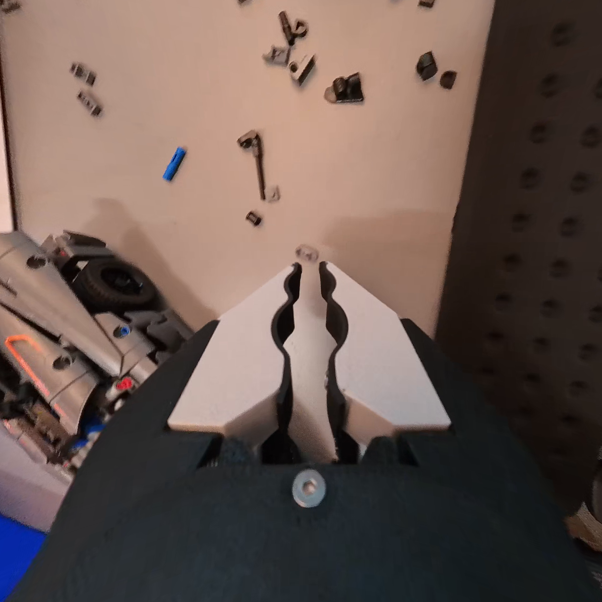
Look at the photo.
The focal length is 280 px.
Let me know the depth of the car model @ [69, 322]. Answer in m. Approximately 0.162 metres.
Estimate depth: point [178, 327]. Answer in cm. About 20.4 centimetres from the camera.
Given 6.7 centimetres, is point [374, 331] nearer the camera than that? no
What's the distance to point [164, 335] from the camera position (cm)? Estimated at 19.1 centimetres.
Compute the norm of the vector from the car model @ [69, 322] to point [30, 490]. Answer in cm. Roughly 24.2 centimetres.
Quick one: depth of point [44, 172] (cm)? Depth: 21.5 centimetres.
